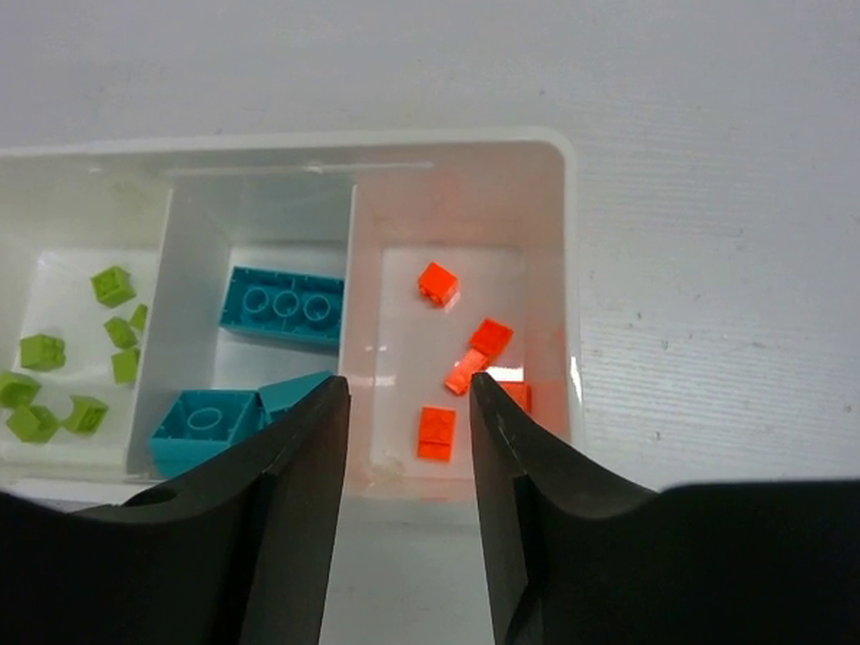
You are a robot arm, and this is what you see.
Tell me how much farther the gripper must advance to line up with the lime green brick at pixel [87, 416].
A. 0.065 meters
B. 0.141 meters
A.

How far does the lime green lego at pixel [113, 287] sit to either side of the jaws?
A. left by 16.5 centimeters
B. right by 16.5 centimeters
A.

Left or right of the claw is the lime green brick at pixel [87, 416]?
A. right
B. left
B.

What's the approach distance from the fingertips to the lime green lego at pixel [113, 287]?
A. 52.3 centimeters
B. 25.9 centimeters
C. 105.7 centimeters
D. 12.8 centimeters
D.

